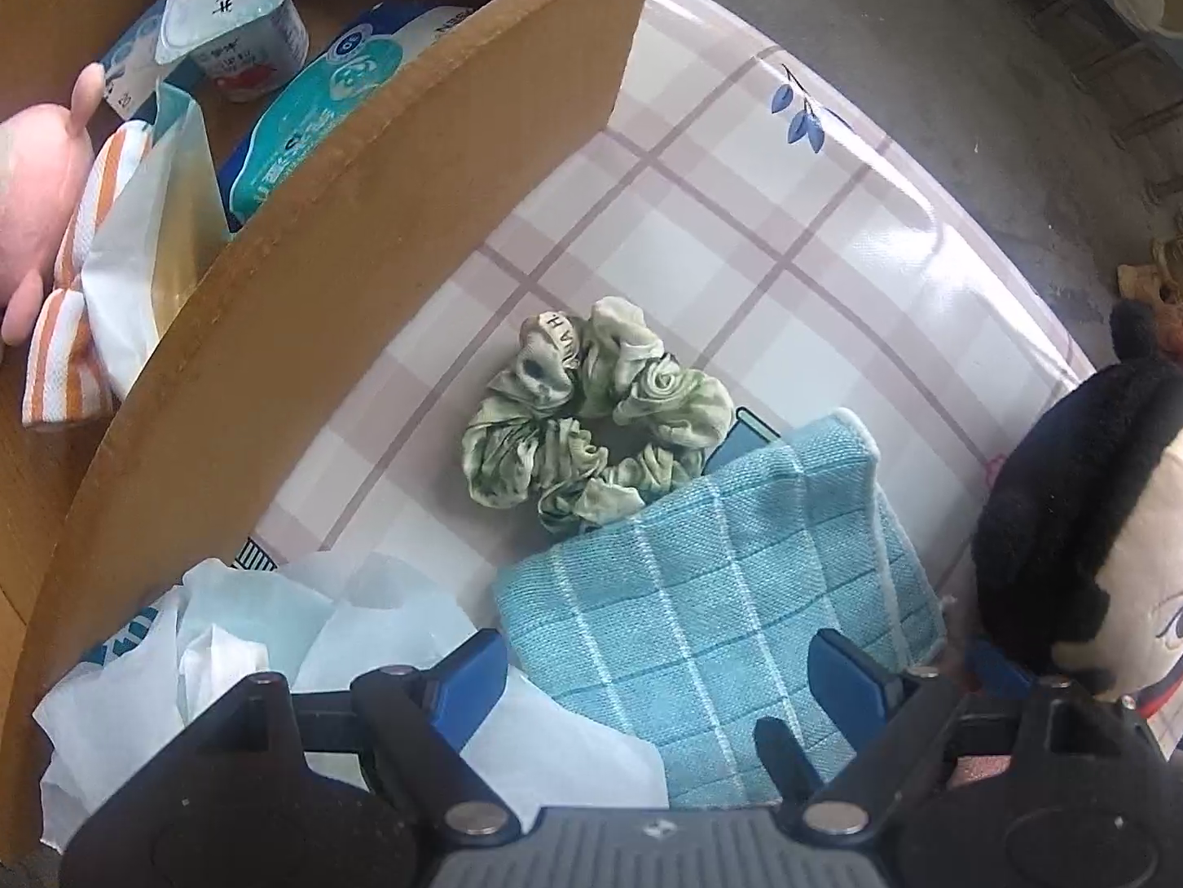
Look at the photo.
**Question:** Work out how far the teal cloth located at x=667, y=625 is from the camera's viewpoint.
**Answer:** 0.204 meters.

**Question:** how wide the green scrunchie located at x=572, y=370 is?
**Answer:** 0.074 meters.

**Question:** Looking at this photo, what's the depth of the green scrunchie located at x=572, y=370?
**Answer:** 0.197 meters.

